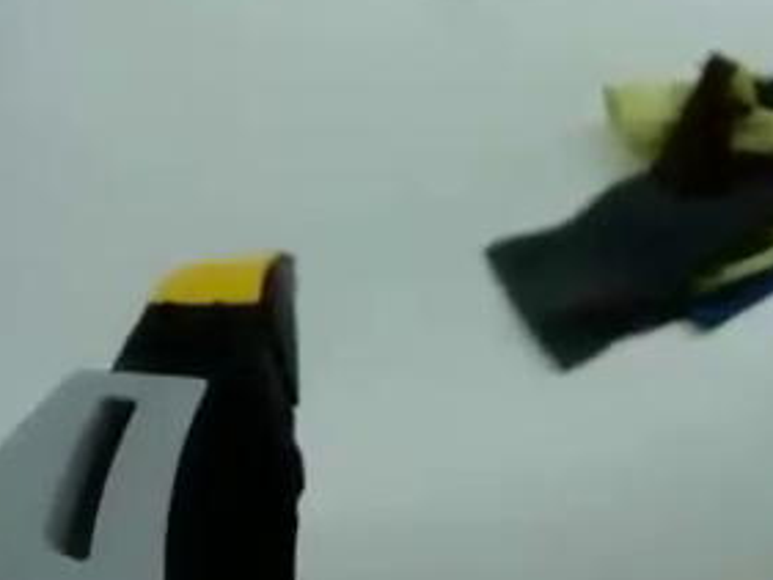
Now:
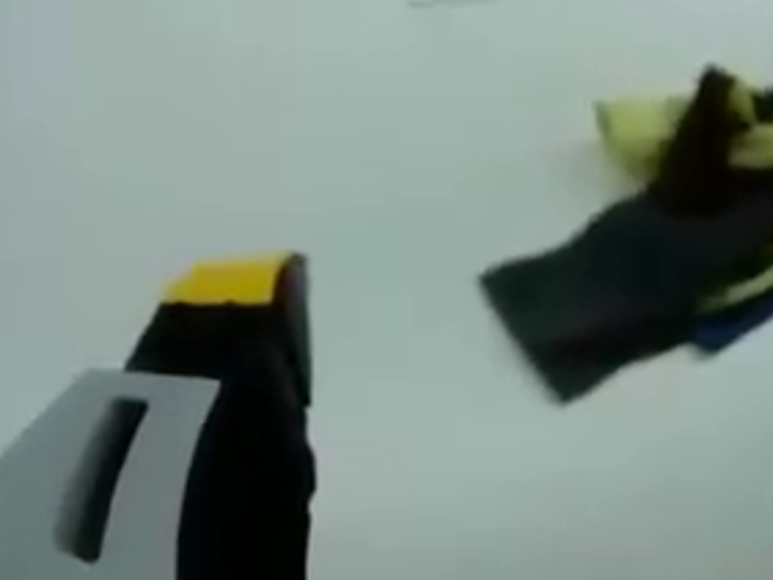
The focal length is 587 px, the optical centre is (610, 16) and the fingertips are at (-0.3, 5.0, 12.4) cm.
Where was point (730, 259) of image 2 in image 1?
[729, 240]
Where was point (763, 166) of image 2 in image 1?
[764, 150]
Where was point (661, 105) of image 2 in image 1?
[666, 90]
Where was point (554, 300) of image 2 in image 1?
[557, 275]
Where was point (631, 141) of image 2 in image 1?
[637, 123]
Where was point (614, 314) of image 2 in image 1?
[616, 290]
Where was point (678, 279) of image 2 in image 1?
[678, 258]
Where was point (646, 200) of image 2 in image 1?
[649, 180]
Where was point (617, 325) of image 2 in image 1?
[617, 301]
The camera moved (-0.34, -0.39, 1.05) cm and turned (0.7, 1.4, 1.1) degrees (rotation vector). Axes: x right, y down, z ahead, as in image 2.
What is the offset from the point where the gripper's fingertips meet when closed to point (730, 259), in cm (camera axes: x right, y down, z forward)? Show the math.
In image 1: (729, 240)
Lens distortion: too large to triangulate
Depth by eye: about 26.4 cm
Right of the camera: about 5.8 cm
Down from the camera: about 11.9 cm
Offset = (right, down, depth) - fingertips = (5.8, 11.9, 26.4) - (-0.3, 5.0, 12.4) = (6.1, 6.9, 14.0) cm
Would the fingertips close on that exact spot? no
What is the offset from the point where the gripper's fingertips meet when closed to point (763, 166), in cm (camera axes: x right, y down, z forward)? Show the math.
In image 1: (764, 150)
Lens distortion: small
With the camera's turn undone = (764, 150) rotated by (-0.7, -1.4, -1.1) degrees = (752, 154)
Disparity in y = 154 - 166 = -12 px
Pixels from centre = 154 - 16 = 138 px
Depth = (focal length * move down - pixels from centre * move ahead) / disparity = (587 * (-0.39) - 138 * 1.05) / (-12) = (-228.93 - 144.9) / (-12) = -373.83 / (-12) = 31.2 cm
Right of the camera: about 8.5 cm
Down from the camera: about 8.4 cm
Offset = (right, down, depth) - fingertips = (8.5, 8.4, 31.2) - (-0.3, 5.0, 12.4) = (8.8, 3.4, 18.8) cm
Would the fingertips close on that exact spot? no
